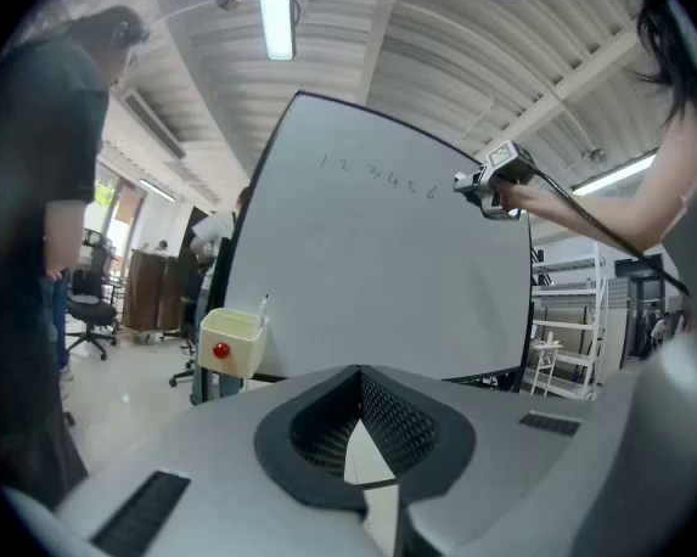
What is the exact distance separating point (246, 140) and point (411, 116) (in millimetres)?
2127

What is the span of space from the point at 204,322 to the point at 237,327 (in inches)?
2.62

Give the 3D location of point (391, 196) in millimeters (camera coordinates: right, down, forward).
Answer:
(121, -239, 494)

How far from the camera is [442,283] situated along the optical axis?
51.1 centimetres

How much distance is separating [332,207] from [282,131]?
0.292 meters

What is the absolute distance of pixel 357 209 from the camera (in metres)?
0.470

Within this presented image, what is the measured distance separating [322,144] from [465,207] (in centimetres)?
52.2

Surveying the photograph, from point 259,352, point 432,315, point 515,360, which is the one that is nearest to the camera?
point 259,352

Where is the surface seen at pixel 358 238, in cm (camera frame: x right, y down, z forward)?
(2.4, -10.2, 46.4)

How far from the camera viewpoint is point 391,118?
20.34 inches

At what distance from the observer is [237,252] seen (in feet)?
1.325

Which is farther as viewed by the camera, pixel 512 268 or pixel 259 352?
pixel 512 268

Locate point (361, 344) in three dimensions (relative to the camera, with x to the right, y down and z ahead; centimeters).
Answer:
(3.2, 16.8, 44.8)

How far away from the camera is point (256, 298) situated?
0.406 metres

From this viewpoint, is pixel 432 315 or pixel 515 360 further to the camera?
pixel 515 360

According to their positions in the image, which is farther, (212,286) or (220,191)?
(220,191)

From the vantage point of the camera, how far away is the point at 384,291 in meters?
0.470

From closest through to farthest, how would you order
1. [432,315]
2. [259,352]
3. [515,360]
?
[259,352] → [432,315] → [515,360]

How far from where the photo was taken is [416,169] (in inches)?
20.57

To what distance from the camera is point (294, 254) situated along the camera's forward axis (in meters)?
0.430

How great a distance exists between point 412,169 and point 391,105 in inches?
61.33

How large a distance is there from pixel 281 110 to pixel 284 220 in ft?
6.869

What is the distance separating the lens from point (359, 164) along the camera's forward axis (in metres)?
0.482
